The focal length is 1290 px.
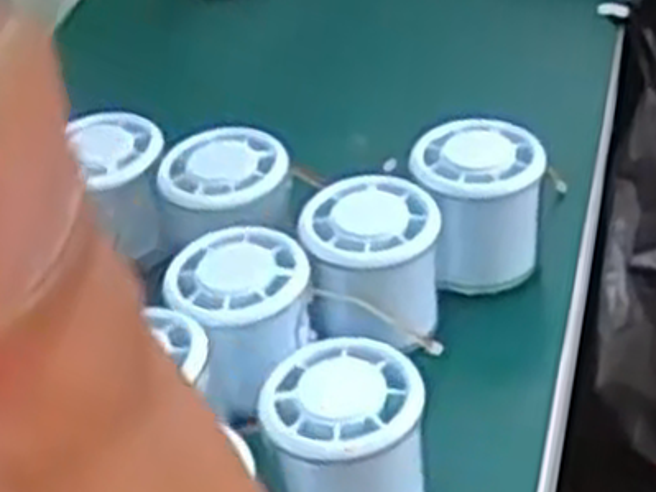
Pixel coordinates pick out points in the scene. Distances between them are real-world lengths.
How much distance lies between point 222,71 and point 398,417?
41.8cm

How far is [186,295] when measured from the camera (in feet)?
1.635

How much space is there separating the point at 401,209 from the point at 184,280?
3.63 inches

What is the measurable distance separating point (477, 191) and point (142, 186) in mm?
150

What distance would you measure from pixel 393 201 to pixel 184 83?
314mm

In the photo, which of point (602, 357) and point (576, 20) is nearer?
point (602, 357)

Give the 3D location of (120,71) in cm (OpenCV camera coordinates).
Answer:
(-12.7, -10.7, 79.9)

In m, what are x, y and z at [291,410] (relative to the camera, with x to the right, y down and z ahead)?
(-0.012, 0.057, 0.445)

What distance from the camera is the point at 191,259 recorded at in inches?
20.31

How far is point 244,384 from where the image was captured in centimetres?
50.5

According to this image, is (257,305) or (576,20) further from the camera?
(576,20)

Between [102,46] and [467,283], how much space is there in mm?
340

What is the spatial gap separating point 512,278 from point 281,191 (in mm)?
109

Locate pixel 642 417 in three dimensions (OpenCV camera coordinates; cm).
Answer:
(16.7, 9.1, 68.0)

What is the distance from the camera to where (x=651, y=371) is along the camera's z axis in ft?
2.246

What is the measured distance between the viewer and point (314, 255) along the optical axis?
513 mm

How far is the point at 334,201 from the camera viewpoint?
0.530 m

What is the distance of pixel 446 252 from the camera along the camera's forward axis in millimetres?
548

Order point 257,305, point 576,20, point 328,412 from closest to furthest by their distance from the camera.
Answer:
point 328,412, point 257,305, point 576,20

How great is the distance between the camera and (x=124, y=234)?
1.925 feet

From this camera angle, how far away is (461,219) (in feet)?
1.753

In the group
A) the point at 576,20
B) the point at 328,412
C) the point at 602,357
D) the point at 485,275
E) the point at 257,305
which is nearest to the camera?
the point at 328,412
